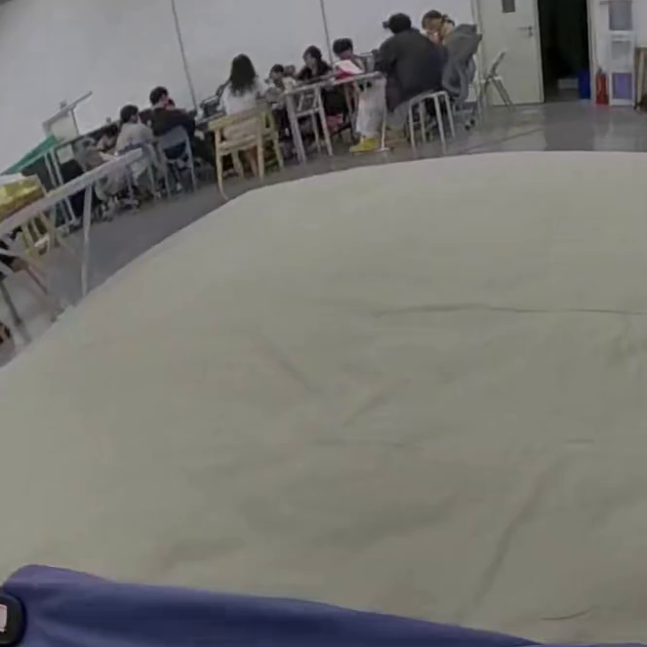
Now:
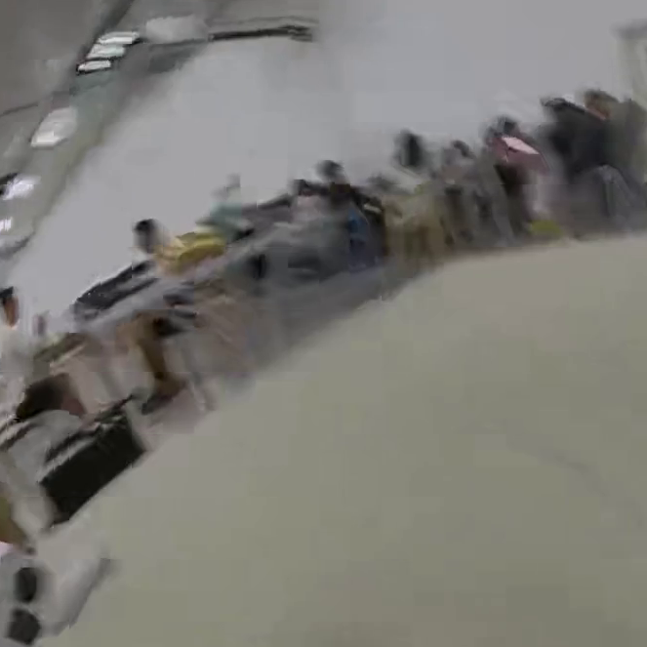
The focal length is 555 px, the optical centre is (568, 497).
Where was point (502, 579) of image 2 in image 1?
[206, 434]
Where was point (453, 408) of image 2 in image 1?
[210, 320]
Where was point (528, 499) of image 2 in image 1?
[239, 380]
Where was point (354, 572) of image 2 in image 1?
[116, 445]
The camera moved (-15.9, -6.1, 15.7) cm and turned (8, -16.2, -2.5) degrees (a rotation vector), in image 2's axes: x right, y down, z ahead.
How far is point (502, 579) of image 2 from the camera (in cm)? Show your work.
Same point in image 1: (206, 434)
Lens distortion: too large to triangulate
Estimated depth ≈ 39.4 cm
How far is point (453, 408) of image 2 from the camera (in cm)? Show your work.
Same point in image 1: (210, 320)
Lens distortion: too large to triangulate
Estimated depth ≈ 67.0 cm
